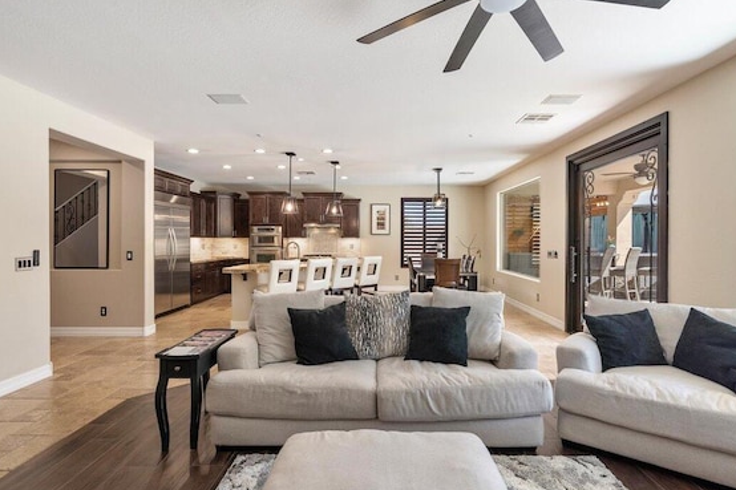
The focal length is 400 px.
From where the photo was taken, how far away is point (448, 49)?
288 centimetres

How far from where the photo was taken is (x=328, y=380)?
8.13 ft

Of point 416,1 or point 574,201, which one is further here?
point 574,201

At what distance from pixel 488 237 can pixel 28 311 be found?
8611 mm

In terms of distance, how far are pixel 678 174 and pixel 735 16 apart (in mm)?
1468

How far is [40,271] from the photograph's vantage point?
3.98 meters

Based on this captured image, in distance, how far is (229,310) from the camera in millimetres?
7537

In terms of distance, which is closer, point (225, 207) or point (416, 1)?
point (416, 1)

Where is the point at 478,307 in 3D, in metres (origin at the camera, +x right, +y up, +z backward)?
(0.85, -0.47, -3.01)

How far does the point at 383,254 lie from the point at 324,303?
684 cm

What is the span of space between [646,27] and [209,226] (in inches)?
325

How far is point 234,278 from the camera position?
6.09 metres

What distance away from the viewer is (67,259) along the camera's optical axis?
5802 mm

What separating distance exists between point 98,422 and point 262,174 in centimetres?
600

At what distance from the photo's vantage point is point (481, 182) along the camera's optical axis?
955 cm

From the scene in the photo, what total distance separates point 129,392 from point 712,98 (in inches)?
216

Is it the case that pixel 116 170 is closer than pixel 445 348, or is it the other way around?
pixel 445 348

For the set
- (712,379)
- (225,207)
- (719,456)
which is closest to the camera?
(719,456)

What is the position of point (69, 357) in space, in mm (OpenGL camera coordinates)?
(-3370, -1278, -4637)

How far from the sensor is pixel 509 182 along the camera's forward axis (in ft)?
26.8

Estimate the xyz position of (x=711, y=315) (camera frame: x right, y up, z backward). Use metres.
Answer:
(2.32, -0.48, -2.62)

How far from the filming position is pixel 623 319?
2843 millimetres

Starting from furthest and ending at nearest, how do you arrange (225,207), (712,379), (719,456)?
1. (225,207)
2. (712,379)
3. (719,456)
